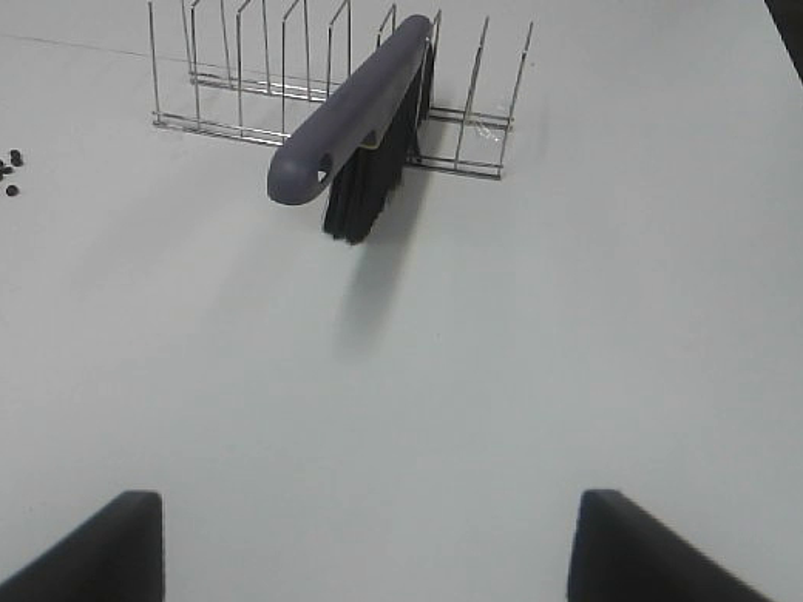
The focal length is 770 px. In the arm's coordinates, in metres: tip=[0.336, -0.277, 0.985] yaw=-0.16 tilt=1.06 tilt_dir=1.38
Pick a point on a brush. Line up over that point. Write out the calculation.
Brush: at (359, 124)
Spot straight below the gripper: below the picture
Gap right in the picture ≈ 0.010 m
Gap up in the picture ≈ 0.339 m
Picture right, in the arm's axes = (cos(yaw), sin(yaw)) = (cos(-0.16), sin(-0.16)) = (0.987, -0.159)
Picture up, in the arm's axes = (-sin(yaw), cos(yaw)) = (0.159, 0.987)
Move = gap right * picture right + gap up * picture up = 0.010 * (0.987, -0.159) + 0.339 * (0.159, 0.987) = (0.064, 0.333) m
New position = tip + move = (0.336, -0.277) + (0.064, 0.333) = (0.400, 0.056) m
Distance to move = sqrt(0.064^2 + 0.333^2) = 0.339 m
Already lined up (within 0.02 m)? 0.339 >= 0.02, so no
